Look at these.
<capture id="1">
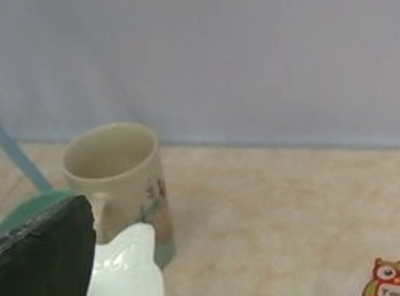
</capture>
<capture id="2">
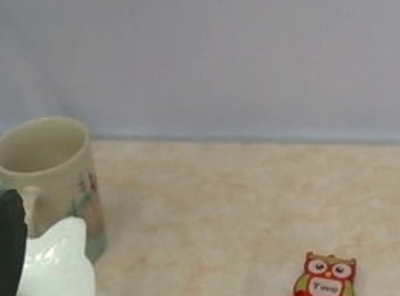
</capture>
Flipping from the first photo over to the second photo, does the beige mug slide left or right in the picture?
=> left
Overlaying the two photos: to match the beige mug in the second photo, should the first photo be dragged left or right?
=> left
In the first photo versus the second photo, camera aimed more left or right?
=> left
